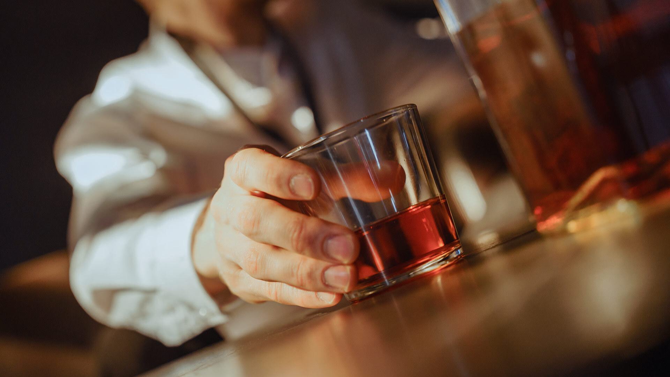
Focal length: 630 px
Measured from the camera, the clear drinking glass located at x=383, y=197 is 35 cm away.
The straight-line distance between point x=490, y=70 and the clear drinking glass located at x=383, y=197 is 12 cm.
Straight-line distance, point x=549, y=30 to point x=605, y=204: 11 cm.
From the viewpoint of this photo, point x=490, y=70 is 39 cm away.
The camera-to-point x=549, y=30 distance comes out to 37 cm.
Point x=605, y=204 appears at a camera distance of 37 cm.
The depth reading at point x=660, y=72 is 36 cm.
